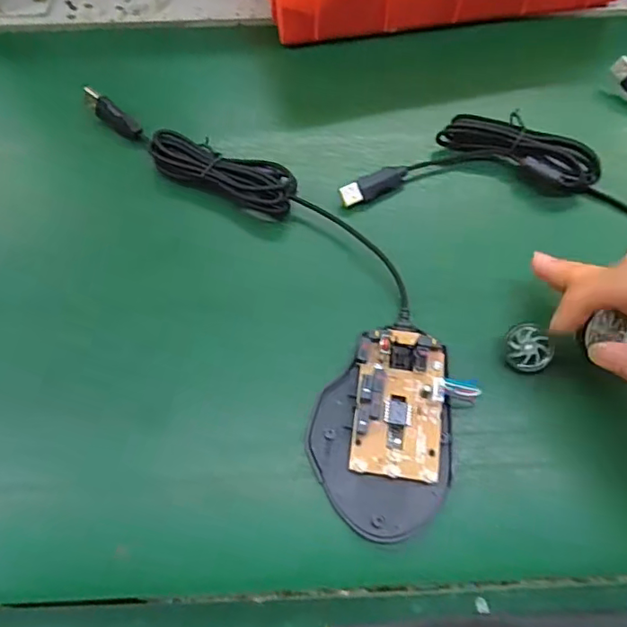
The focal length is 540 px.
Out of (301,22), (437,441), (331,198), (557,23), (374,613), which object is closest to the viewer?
(374,613)

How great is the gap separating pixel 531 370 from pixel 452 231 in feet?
0.340

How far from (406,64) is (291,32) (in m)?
0.101

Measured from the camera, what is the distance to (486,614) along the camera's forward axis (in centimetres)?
24.7

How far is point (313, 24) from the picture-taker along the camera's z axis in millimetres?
392

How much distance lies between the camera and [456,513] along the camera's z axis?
0.269 meters

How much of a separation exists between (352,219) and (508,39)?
228 millimetres

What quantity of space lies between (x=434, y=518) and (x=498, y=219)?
0.628 feet

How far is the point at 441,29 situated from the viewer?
1.404ft

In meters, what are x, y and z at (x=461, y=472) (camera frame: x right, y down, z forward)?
(0.075, 0.081, 0.276)

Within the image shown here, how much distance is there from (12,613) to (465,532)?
21.9 centimetres

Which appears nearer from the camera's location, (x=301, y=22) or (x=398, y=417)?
(x=398, y=417)

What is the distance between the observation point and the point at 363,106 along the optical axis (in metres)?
0.443

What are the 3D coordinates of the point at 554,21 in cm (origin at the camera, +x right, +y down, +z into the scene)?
(19.4, -23.5, 43.5)

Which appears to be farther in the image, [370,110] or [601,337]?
[370,110]

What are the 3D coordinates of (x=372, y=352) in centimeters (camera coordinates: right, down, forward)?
(3.2, 2.1, 29.5)

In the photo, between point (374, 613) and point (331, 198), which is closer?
point (374, 613)

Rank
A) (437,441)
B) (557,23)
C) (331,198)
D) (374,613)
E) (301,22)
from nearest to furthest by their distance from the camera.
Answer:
1. (374,613)
2. (437,441)
3. (331,198)
4. (301,22)
5. (557,23)

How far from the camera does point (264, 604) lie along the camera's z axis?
0.250 m

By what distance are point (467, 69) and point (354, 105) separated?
9.9 cm

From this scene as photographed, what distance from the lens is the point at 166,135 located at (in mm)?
351

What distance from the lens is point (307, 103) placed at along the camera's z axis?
433 millimetres

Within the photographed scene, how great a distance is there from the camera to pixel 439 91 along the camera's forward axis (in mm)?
450
